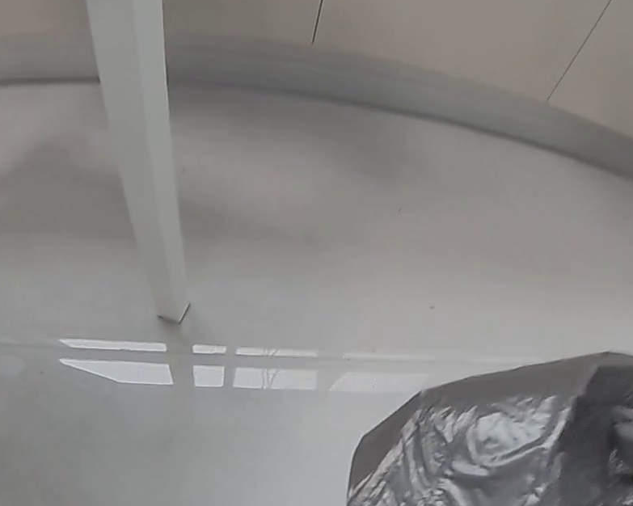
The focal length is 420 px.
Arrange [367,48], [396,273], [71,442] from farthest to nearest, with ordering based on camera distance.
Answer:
[367,48] > [396,273] > [71,442]

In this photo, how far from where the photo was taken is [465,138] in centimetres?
71.6

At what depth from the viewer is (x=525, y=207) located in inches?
24.99

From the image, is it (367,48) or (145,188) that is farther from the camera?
(367,48)

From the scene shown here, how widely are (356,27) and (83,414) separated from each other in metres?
0.557

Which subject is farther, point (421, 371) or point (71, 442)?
point (421, 371)

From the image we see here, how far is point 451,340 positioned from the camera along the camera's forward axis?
445mm

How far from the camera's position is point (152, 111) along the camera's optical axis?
21.4 centimetres

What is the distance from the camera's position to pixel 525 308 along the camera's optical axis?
0.501m

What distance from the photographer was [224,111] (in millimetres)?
616

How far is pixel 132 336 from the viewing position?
1.215 feet

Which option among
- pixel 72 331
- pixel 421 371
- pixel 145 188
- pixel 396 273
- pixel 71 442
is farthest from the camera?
pixel 396 273

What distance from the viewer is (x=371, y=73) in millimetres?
649

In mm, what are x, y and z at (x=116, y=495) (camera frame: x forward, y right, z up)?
(277, -162, -190)

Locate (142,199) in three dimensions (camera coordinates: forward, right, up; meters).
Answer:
(0.262, -0.111, 0.038)

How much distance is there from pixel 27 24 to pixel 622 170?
1.098 meters

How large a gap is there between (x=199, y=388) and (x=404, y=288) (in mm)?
253

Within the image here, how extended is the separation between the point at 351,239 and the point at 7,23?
54.8 centimetres

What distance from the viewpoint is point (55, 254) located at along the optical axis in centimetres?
40.8

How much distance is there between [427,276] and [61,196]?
448 millimetres

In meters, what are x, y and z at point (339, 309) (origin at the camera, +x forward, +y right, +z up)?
(0.438, 0.024, -0.058)

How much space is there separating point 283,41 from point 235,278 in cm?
33.8

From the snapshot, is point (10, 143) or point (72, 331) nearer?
point (72, 331)
